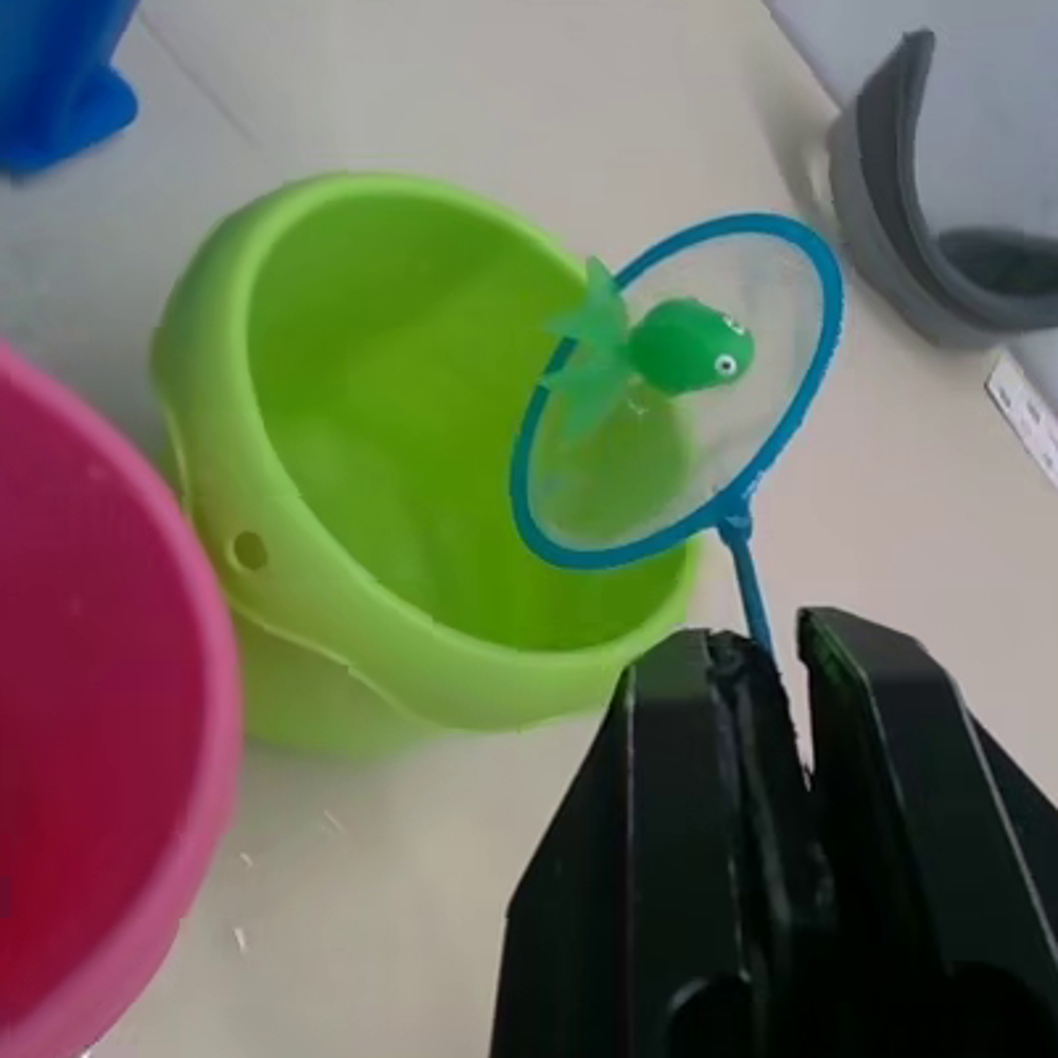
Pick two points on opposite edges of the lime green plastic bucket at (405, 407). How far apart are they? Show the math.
True span ≈ 11.6 cm
Edges: (340, 177), (498, 730)
Apparent span = √((498 - 340)² + (730 - 177)²) = 575 px
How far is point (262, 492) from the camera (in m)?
0.18
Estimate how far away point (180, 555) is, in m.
0.16
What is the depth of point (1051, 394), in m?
0.64
